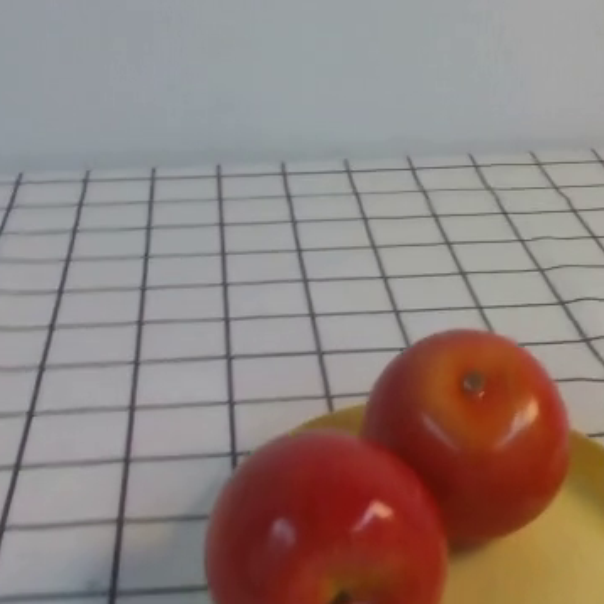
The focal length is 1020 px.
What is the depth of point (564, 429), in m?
0.385
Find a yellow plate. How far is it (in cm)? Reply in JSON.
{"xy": [560, 560], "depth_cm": 40.4}
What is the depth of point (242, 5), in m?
0.713
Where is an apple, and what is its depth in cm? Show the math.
Pixel: (321, 520)
Endpoints: (211, 517), (437, 517)
Apparent span = 437 - 211 = 226 px
Physical span ≈ 7.5 cm
Depth = focal length * physical span / apparent span = 1020 * 7.5 / 226 = 33.8 cm
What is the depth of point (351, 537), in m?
0.321
